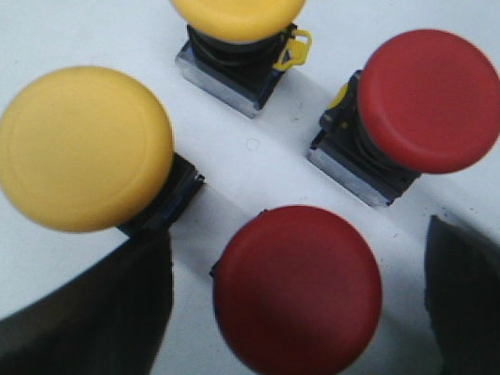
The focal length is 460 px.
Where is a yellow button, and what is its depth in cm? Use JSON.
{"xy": [85, 144], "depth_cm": 10.3}
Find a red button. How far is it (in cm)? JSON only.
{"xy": [298, 296], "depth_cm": 10.2}
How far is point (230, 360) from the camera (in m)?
0.167
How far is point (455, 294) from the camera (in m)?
0.108
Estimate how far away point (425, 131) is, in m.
0.115
